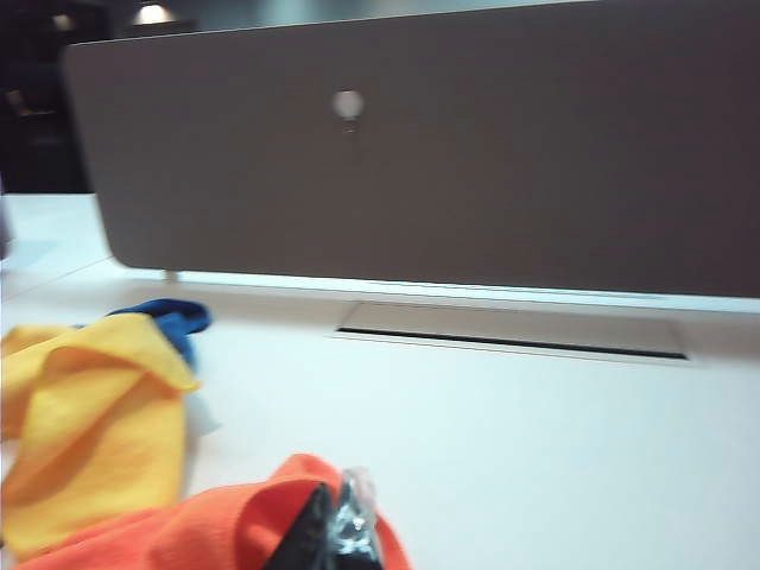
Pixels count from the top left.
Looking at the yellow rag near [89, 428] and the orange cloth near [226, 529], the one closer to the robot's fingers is the orange cloth.
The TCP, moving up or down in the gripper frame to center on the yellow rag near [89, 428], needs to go 19.4 cm down.
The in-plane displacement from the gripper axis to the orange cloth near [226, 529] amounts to 6.8 cm left and 14.7 cm down.
